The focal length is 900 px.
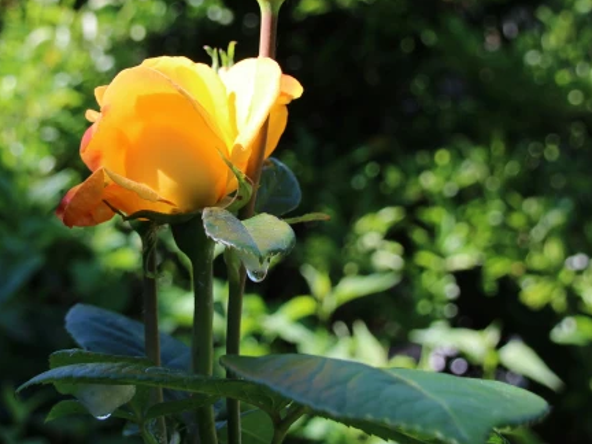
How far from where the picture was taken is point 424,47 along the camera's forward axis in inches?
95.4

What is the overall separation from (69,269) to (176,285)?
0.96 feet

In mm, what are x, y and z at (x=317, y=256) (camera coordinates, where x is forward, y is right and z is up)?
(1765, 40, -67)

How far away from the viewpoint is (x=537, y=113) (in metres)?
2.17

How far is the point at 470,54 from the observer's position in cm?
214

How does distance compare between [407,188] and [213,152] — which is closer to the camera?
[213,152]

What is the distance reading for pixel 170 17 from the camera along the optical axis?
2.00 metres

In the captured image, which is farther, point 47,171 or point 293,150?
point 293,150

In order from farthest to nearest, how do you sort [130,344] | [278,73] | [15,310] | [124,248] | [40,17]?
[40,17]
[124,248]
[15,310]
[130,344]
[278,73]

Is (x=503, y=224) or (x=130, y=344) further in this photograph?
(x=503, y=224)

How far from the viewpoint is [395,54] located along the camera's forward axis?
2364 mm

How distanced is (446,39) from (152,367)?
76.1 inches

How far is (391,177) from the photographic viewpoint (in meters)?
1.99

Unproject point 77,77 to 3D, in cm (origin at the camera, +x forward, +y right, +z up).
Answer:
(173, -43, 28)

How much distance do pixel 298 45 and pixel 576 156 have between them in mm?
744

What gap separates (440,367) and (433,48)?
32.6 inches

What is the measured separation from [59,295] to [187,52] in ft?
2.71

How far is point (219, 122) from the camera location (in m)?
0.37

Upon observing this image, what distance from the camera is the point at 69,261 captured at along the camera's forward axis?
5.17ft

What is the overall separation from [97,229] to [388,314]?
64 cm

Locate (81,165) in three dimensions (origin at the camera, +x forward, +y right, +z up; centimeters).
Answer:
(179, -43, 11)

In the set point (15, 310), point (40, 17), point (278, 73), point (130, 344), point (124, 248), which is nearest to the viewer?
point (278, 73)

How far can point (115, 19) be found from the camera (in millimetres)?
1867
